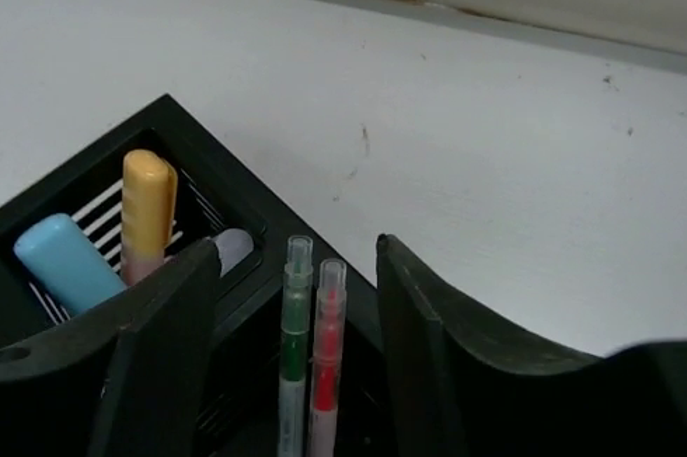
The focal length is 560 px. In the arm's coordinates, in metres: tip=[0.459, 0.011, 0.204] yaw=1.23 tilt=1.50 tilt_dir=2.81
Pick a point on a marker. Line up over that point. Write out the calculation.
Marker: pixel (53, 250)
Spot straight below the gripper: (307, 306)
Gap right in the picture ≈ -0.096 m
Gap up in the picture ≈ 0.029 m
Picture right, in the arm's axes = (cos(yaw), sin(yaw)) = (cos(1.23), sin(1.23)) = (0.334, 0.942)
Picture up, in the arm's axes = (-sin(yaw), cos(yaw)) = (-0.942, 0.334)
Move = gap right × picture right + gap up × picture up = -0.096 × (0.334, 0.942) + 0.029 × (-0.942, 0.334) = (-0.059, -0.081) m
New position = tip + move = (0.459, 0.011) + (-0.059, -0.081) = (0.400, -0.070) m
Distance to move = √((-0.059)² + (-0.081)²) = 0.100 m
Lined up to begin with (within 0.02 m)? 0.100 ≥ 0.02, so no
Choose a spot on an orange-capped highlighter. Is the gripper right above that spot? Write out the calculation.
Orange-capped highlighter: pixel (150, 180)
Spot straight below the gripper: (307, 306)
Gap right in the picture ≈ -0.062 m
Gap up in the picture ≈ 0.056 m
Picture right, in the arm's axes = (cos(yaw), sin(yaw)) = (cos(1.23), sin(1.23)) = (0.334, 0.942)
Picture up, in the arm's axes = (-sin(yaw), cos(yaw)) = (-0.942, 0.334)
Move = gap right × picture right + gap up × picture up = -0.062 × (0.334, 0.942) + 0.056 × (-0.942, 0.334) = (-0.073, -0.040) m
New position = tip + move = (0.459, 0.011) + (-0.073, -0.040) = (0.386, -0.029) m
Distance to move = √((-0.073)² + (-0.040)²) = 0.083 m
Lined up (within 0.02 m)? 0.083 ≥ 0.02, so no
